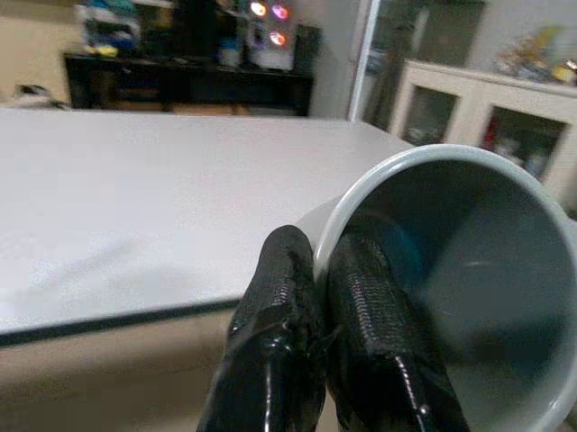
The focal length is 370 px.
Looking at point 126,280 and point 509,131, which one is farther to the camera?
point 509,131

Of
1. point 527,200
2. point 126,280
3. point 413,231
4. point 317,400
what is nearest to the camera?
point 317,400

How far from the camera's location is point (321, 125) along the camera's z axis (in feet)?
3.031

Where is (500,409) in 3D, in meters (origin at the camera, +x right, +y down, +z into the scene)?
(0.052, 0.048, 0.089)

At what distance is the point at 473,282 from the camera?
117 mm

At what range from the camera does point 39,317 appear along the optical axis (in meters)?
0.270

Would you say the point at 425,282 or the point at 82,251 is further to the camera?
the point at 82,251

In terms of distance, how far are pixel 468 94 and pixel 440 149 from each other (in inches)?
45.82

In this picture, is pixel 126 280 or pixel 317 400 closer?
pixel 317 400

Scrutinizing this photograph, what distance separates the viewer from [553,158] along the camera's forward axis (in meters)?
0.885

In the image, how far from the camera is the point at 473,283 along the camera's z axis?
117 millimetres

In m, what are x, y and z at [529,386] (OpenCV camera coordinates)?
(0.058, 0.041, 0.086)

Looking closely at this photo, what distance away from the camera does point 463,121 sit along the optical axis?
1.091 m

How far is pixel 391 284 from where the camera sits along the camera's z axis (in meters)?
0.067

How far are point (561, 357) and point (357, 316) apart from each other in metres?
0.055

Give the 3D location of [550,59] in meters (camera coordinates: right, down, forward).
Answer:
(0.776, -0.453, 1.070)

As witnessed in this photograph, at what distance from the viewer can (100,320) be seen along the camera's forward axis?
0.278 m

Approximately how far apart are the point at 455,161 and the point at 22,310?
1.032ft

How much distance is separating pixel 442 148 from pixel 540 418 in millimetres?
63

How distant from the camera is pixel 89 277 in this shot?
314 mm

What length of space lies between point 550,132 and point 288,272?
109.7cm

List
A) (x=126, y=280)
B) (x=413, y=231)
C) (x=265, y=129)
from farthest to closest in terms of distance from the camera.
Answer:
1. (x=265, y=129)
2. (x=126, y=280)
3. (x=413, y=231)

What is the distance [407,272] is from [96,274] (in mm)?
282
